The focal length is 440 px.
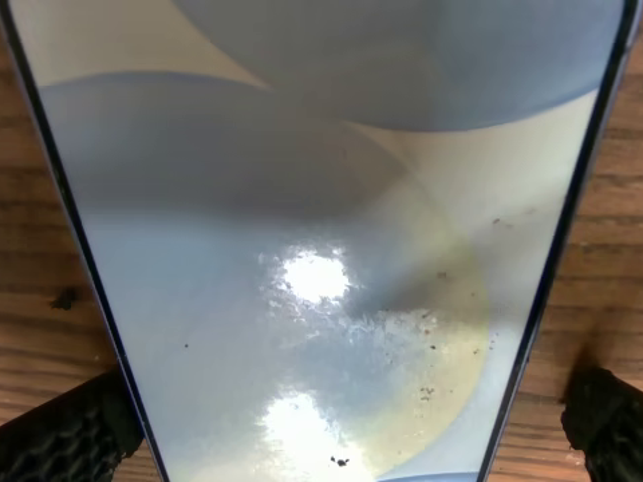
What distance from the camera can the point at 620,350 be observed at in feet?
0.285

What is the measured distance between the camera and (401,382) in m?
0.084

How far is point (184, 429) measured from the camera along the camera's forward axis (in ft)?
0.309

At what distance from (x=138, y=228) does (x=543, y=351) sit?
0.081m

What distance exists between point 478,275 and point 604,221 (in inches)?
0.93

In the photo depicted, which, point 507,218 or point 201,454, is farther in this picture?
point 201,454

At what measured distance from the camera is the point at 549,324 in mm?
84

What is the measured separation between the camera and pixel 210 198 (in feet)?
0.221

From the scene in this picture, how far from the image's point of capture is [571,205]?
0.067 m

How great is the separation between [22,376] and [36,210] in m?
0.044

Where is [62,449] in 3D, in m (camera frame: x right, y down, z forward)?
(-0.042, 0.034, 0.072)

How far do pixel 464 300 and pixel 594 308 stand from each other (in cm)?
2.9

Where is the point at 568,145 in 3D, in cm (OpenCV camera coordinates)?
(3.6, -1.4, 6.1)

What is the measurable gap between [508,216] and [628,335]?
0.145ft

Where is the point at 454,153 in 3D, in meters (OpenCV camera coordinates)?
(0.019, -0.013, 0.062)

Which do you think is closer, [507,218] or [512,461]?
[507,218]

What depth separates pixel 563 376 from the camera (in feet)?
0.300

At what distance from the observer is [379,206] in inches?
2.62

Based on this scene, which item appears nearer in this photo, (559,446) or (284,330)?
(284,330)

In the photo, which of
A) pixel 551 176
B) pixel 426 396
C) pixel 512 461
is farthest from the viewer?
pixel 512 461

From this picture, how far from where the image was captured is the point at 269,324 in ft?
0.257

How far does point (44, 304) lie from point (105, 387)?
0.020 meters

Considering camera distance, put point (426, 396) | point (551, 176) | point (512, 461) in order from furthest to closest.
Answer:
point (512, 461)
point (426, 396)
point (551, 176)
